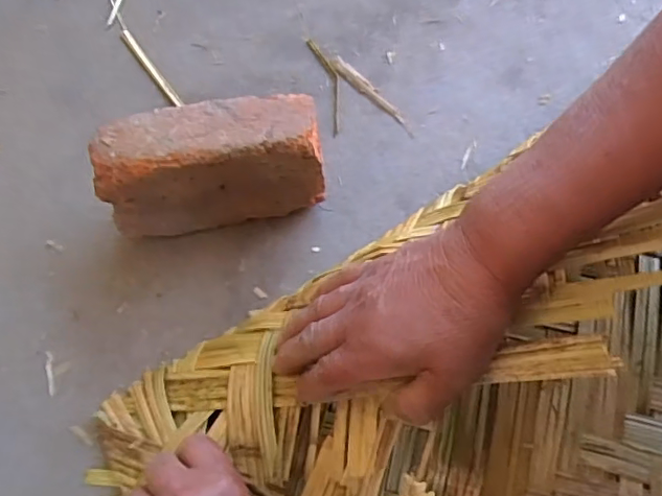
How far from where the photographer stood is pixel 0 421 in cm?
43.3

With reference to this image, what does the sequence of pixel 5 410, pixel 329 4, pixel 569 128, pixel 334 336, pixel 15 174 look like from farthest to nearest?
pixel 329 4, pixel 15 174, pixel 5 410, pixel 334 336, pixel 569 128

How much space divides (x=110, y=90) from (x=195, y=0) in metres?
0.12

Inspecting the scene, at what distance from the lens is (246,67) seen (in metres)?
0.54

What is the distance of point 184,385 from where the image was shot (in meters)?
0.43

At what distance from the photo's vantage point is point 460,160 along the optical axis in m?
0.50

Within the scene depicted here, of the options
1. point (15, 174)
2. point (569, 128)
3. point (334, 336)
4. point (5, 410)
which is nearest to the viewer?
point (569, 128)

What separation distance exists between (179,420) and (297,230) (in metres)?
0.17

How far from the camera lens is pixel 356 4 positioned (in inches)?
21.91

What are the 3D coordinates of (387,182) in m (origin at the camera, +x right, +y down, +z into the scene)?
(0.047, -0.055, 0.494)

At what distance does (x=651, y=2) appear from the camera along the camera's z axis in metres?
0.54

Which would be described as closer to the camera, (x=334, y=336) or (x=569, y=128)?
(x=569, y=128)

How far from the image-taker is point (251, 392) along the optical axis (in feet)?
1.32

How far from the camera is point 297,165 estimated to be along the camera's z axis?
40.7 cm

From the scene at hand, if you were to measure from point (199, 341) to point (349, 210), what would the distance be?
0.16 metres

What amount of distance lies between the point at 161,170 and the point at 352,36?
0.25m

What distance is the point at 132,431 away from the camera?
418mm

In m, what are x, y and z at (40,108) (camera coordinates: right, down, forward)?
(-0.256, -0.124, 0.524)

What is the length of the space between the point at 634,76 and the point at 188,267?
335mm

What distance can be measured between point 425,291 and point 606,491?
21.9cm

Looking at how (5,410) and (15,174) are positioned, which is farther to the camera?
(15,174)

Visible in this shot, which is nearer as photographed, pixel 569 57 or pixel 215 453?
pixel 215 453

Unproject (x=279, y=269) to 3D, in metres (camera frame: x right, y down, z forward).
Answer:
(-0.040, 0.017, 0.470)
